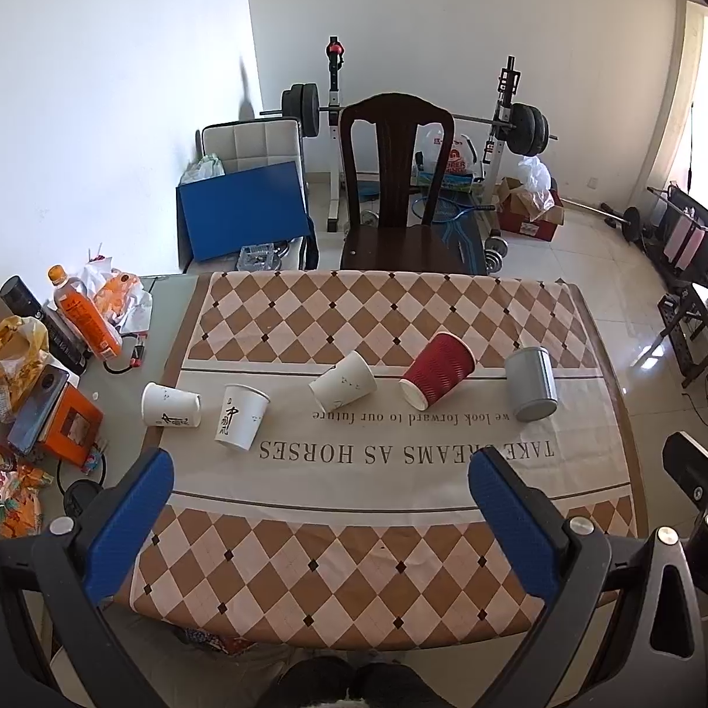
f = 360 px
Question: Which side of the red ribbed cup at (444, 361) is the white paper cup at (243, 403) not on, right or left?
(A) right
(B) left
Answer: A

Question: A point further along the ray from the orange bottle at (71, 297) past the red ribbed cup at (444, 361) lies on which side of the red ribbed cup at (444, 361), right or left?
(A) left
(B) right
Answer: B

Question: Cutting the print down the middle and keeping only the left piece, would you still have most of the orange bottle at (71, 297)?
(A) no
(B) yes
Answer: B

